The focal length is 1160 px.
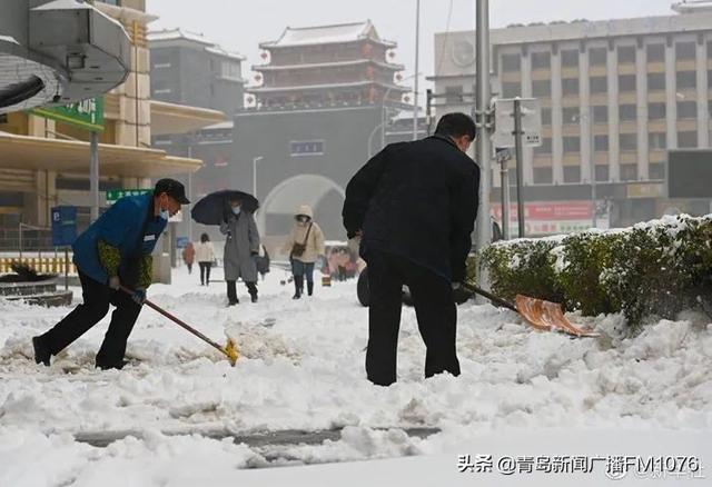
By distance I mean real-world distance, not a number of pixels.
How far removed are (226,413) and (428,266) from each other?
1485mm

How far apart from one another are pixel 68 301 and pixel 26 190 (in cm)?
2448

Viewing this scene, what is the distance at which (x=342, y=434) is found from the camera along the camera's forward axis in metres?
4.52

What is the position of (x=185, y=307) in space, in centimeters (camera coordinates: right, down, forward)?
(-247, 93, 1680)

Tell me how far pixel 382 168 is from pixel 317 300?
11.2 m

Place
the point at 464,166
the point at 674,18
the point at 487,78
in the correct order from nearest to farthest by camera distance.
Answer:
the point at 464,166
the point at 487,78
the point at 674,18

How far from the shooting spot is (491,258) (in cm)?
1413

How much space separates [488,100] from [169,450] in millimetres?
13208

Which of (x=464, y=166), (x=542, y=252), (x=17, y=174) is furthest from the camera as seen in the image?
(x=17, y=174)

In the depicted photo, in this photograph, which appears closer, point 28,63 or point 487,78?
point 28,63

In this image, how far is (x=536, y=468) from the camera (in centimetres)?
395

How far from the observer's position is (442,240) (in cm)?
635

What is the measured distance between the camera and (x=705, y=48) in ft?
255

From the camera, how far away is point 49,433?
5.00 meters

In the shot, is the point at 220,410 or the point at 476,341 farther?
the point at 476,341

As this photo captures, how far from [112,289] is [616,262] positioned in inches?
139

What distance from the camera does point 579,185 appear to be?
79625 mm

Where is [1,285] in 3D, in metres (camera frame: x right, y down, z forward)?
(-5.22, 0.61, 17.09)

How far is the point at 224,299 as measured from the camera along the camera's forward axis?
731 inches

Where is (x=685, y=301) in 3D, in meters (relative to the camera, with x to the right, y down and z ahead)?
(2.02, 0.36, 7.11)

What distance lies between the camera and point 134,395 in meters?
5.96

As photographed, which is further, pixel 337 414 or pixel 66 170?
pixel 66 170

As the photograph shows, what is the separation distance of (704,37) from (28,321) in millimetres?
71532
